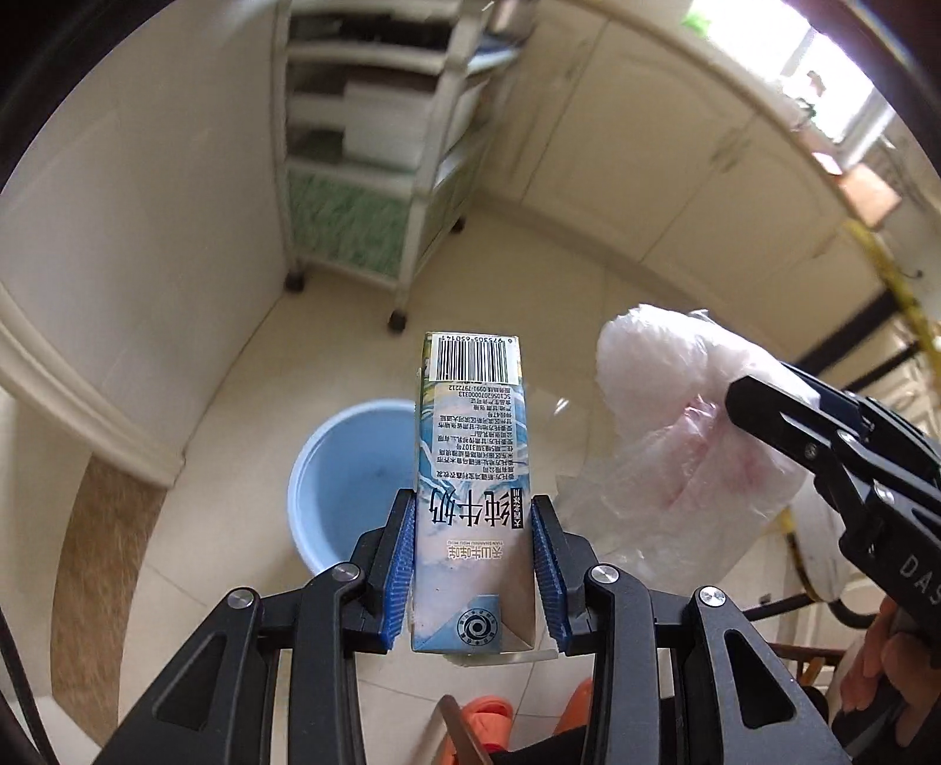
Tell me the distance between the camera and the small carton at (475, 593). Report lengths in centimetres. 10.6 cm
Measure the width of the small carton at (475, 593) from the image. Report lengths in centimetres. 3.5 cm
